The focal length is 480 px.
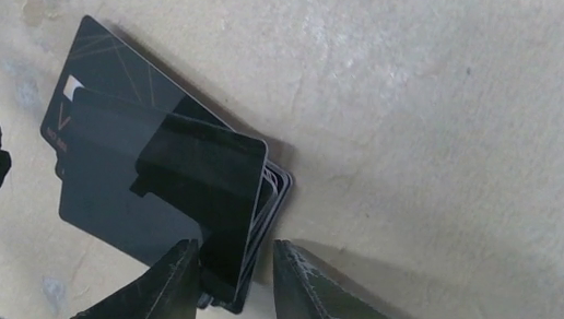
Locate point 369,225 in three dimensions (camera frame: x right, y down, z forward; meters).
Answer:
(0.025, 0.019, 0.140)

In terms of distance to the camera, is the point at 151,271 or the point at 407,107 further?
the point at 407,107

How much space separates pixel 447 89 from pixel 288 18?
5.2 cm

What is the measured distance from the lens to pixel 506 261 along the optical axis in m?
0.125

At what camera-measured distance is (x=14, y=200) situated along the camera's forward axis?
21.6 centimetres

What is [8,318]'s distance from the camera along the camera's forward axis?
0.225 m

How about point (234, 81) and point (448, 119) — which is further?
point (234, 81)

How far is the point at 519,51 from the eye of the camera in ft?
0.396

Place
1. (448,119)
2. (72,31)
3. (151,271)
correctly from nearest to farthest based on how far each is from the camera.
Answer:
1. (151,271)
2. (448,119)
3. (72,31)

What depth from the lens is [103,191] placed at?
171 mm

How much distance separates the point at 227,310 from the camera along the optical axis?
0.159m

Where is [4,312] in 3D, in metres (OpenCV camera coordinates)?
(-0.140, 0.078, 0.226)

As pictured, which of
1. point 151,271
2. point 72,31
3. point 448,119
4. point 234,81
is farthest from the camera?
point 72,31

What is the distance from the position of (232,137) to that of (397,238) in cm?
5.6

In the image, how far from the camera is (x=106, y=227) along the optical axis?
0.172 meters

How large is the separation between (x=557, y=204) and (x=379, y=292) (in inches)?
2.02

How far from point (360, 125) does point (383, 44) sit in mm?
23

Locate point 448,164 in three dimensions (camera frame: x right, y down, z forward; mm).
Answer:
(44, 1, 130)

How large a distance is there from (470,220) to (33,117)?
0.182 m

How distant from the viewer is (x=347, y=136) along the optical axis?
141 mm

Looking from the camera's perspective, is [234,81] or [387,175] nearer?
[387,175]

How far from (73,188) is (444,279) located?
135mm

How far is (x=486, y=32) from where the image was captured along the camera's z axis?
0.124m
